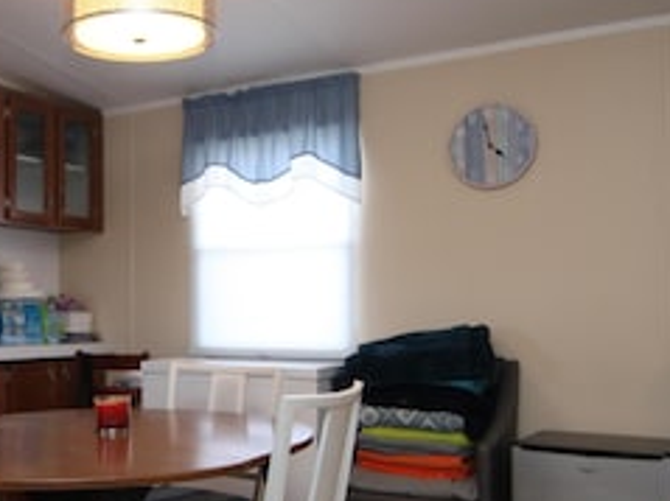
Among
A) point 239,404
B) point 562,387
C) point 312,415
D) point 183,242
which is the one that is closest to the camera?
point 312,415

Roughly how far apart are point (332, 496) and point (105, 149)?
3036 mm

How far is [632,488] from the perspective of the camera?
9.99 ft

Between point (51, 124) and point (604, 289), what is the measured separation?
2674 millimetres

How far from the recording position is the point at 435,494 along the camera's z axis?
3.32 m

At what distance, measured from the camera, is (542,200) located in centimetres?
383

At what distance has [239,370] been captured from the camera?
320 cm

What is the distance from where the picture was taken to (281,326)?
424cm

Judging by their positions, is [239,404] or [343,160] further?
[343,160]

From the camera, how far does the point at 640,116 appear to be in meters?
3.71

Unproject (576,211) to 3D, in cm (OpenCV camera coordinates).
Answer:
(91, -15, 378)

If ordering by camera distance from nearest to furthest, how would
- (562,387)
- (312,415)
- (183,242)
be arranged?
(312,415) < (562,387) < (183,242)

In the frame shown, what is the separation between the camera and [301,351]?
4.20 metres

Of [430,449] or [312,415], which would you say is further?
[430,449]

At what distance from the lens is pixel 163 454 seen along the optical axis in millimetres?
2011

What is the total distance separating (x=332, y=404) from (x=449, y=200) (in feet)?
6.68

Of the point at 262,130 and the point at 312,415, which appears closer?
the point at 312,415

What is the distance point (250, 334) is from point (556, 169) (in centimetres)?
155

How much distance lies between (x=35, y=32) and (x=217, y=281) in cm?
150

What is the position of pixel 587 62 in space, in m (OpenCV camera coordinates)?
(0.95, -0.73, 3.79)

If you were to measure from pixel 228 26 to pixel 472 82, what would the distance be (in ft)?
3.49

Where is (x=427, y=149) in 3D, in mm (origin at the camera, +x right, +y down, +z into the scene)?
(369, -436, 4028)

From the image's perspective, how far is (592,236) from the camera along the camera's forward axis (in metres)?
3.75
